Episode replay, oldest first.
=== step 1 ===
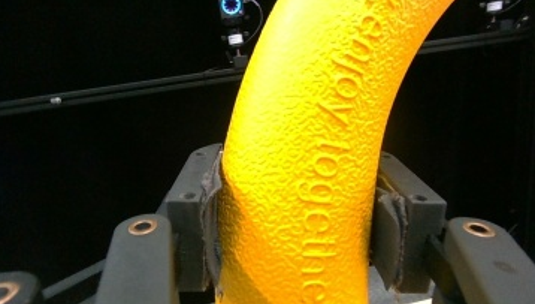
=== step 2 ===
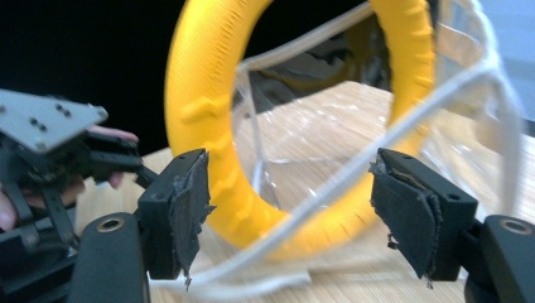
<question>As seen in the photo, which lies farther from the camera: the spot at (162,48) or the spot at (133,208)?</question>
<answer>spot at (162,48)</answer>
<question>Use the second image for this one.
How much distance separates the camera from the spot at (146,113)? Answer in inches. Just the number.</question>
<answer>42.0</answer>
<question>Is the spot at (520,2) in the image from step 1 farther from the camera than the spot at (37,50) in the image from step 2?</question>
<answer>Yes.</answer>
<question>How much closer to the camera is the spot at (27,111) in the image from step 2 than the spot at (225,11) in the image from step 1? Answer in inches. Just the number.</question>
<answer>29.6</answer>
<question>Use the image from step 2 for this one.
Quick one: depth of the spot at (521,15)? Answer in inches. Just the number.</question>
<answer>37.5</answer>
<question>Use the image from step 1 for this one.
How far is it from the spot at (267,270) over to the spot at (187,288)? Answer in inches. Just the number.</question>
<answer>0.8</answer>
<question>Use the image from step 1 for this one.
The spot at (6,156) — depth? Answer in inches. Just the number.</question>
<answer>38.6</answer>
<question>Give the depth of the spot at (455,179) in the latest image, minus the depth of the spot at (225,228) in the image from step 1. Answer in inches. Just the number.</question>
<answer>9.9</answer>
